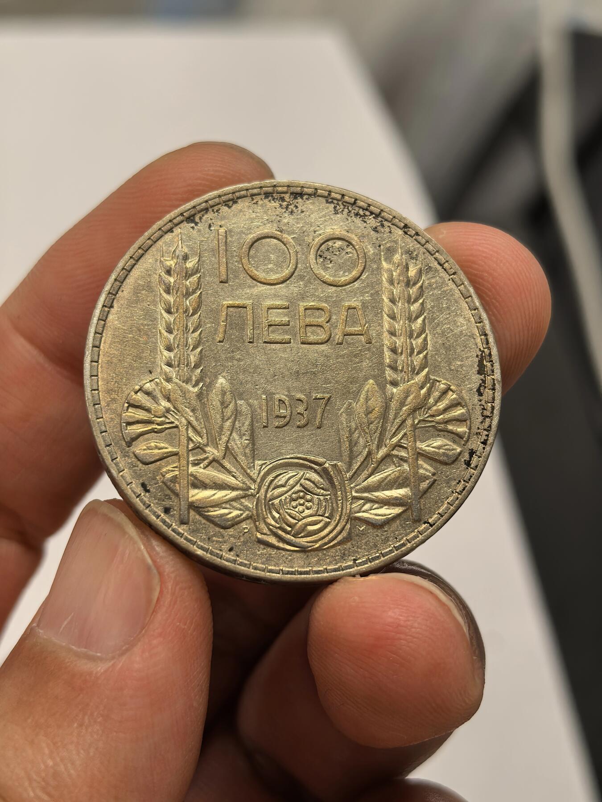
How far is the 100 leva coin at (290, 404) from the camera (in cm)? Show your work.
Edge pixels: (83, 381), (500, 381)
True span: about 3.4 cm
Span in the image = 500 - 83 = 417 px
Focal length: about 1250 px
Distance = focal length * true span / span in the image = 1250 * 3.4 / 417 = 10.2 cm
